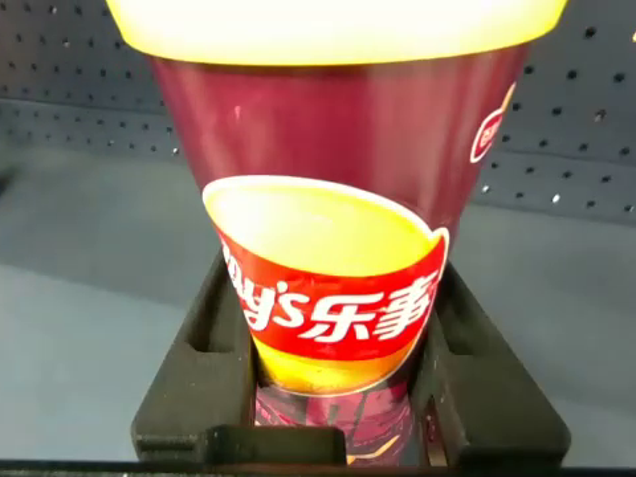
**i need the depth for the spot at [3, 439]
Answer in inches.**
approximately 8.7 inches

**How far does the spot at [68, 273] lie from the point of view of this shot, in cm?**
approximately 31.0 centimeters

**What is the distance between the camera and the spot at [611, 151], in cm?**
approximately 30.4 centimeters

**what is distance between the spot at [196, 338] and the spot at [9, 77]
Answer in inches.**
approximately 17.5 inches

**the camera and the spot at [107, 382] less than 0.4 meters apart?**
yes

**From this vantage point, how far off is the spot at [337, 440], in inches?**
approximately 2.6 inches

